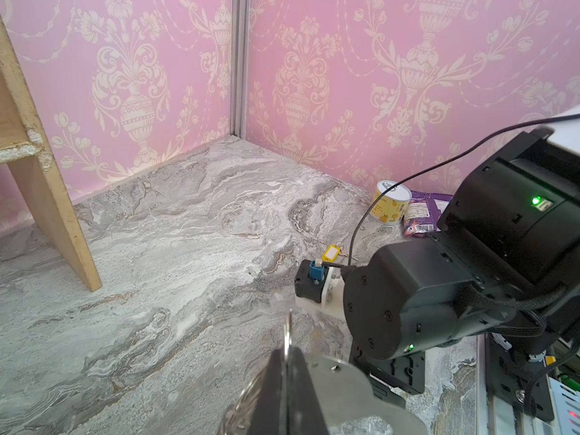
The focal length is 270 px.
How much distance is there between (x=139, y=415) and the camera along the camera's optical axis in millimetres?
295

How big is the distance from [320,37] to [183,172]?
457 millimetres

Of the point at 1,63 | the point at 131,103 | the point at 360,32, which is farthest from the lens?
the point at 360,32

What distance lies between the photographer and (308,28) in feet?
2.18

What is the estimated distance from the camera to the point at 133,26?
0.52 meters

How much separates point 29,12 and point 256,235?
0.47 meters

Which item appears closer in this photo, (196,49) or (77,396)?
(77,396)

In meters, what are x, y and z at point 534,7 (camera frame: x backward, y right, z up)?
(-0.468, 0.429, 0.345)

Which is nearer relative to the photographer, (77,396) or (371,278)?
(371,278)

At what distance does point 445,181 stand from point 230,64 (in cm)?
65.6

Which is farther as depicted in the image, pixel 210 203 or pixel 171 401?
pixel 210 203

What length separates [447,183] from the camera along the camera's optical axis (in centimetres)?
67.2

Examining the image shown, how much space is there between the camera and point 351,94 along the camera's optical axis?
68.8 centimetres

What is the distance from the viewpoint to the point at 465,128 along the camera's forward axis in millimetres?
602

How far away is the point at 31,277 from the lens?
0.40 meters

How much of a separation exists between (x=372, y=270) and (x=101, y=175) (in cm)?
62.0

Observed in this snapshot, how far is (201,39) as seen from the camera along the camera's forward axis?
0.66 meters

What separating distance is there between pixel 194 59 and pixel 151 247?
461mm

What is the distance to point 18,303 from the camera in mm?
365

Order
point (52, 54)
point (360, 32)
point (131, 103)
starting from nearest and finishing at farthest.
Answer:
point (52, 54), point (131, 103), point (360, 32)

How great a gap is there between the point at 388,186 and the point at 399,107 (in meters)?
0.19

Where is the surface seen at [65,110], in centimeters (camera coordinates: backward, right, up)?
(-47.8, -40.2, 17.9)

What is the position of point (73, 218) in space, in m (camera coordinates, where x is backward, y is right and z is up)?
(-0.324, -0.259, -0.001)
